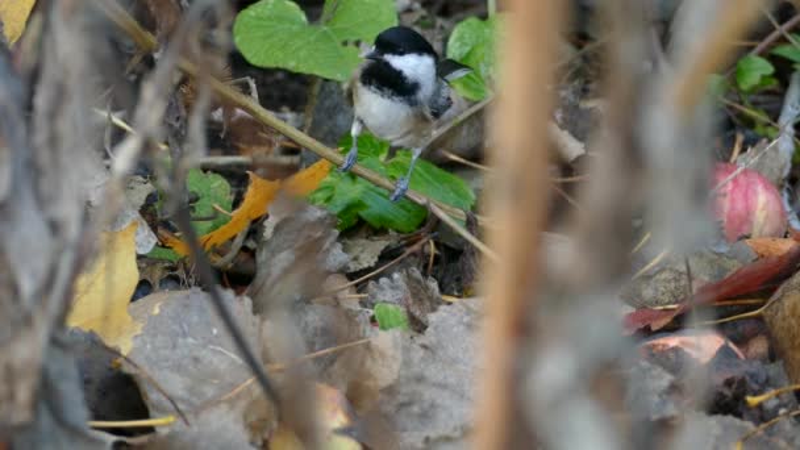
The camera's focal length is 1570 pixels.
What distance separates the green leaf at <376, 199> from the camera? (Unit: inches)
~26.5 in

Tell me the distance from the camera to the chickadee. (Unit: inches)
~30.4 in

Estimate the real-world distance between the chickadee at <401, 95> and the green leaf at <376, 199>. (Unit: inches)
~4.5 in

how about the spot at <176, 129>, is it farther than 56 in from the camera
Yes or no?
No

